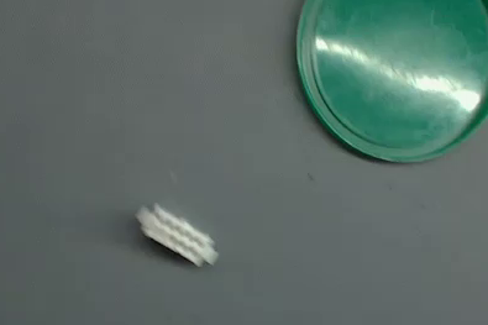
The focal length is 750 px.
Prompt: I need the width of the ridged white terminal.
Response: 1.2 centimetres

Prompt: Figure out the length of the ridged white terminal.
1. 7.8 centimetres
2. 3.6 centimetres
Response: 2

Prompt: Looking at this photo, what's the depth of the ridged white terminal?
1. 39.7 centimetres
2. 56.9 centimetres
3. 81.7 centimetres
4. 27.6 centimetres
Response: 4

